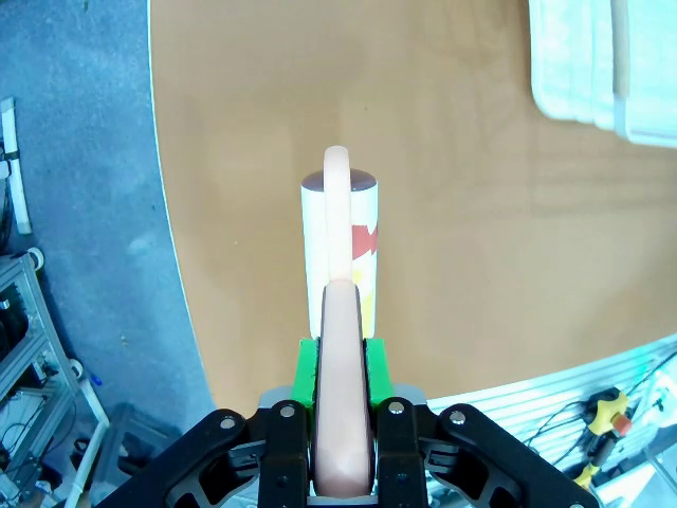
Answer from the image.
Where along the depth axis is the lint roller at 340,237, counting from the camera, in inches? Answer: approximately 6.3 in
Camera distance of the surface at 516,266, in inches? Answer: approximately 15.7 in
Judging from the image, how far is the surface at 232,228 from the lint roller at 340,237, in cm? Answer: approximately 21.5 cm
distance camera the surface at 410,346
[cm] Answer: approximately 41.9 cm
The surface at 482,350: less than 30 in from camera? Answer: yes
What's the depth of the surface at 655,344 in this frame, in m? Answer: approximately 0.611 m
